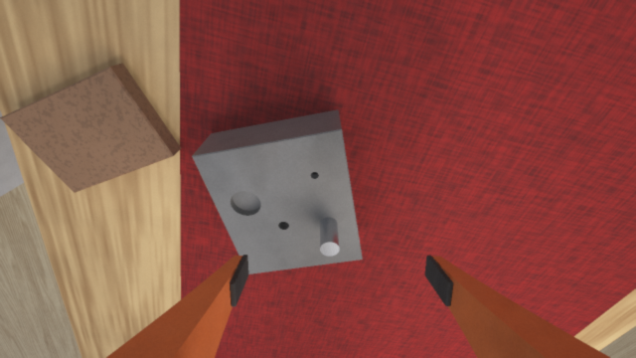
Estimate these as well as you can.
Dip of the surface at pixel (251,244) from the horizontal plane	0 degrees
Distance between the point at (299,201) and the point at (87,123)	12 cm
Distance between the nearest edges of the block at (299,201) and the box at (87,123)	2 cm
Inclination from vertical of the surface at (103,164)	90 degrees
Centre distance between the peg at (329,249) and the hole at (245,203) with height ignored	5 cm
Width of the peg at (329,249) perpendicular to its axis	1 cm
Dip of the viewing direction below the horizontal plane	59 degrees
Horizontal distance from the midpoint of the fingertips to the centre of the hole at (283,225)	3 cm
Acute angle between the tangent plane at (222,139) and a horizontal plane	90 degrees
